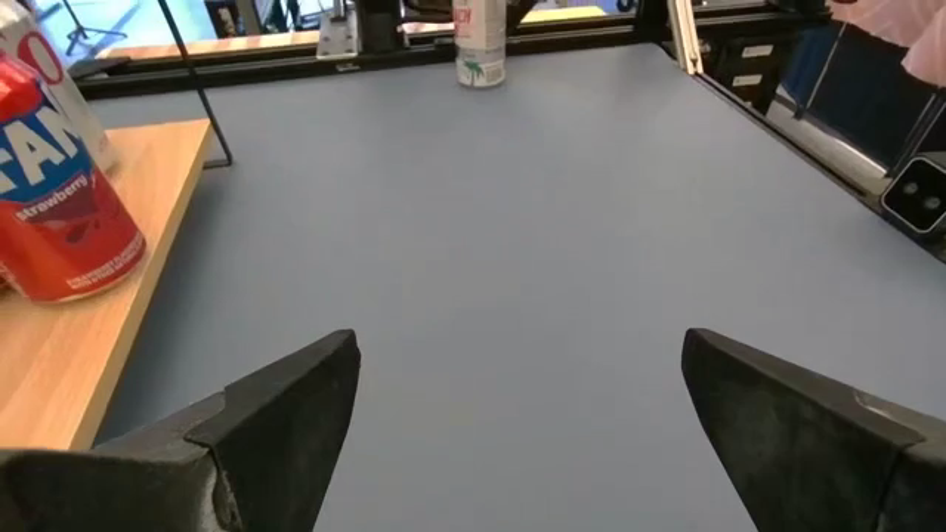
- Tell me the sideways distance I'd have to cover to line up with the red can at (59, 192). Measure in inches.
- Left: 8.5 in
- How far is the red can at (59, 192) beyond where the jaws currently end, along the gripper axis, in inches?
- Around 5.3 in
